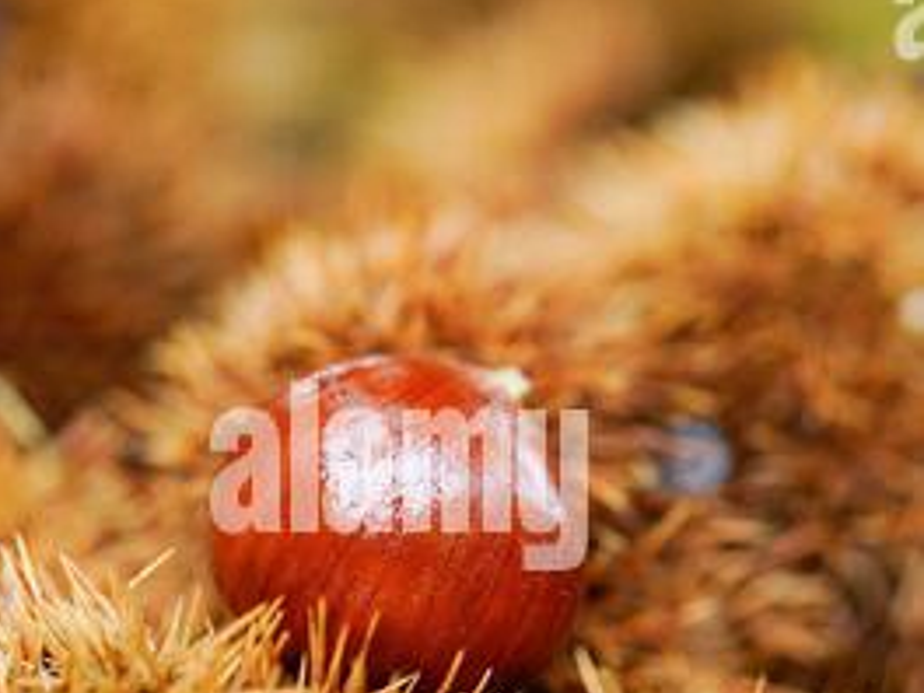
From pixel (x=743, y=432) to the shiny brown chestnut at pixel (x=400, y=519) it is 4.8 centimeters.
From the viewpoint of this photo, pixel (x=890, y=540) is 26.4 centimeters away.
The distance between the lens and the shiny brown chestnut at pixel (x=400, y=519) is 23.0 centimeters.
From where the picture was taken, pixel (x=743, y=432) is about 26.7 centimeters away.
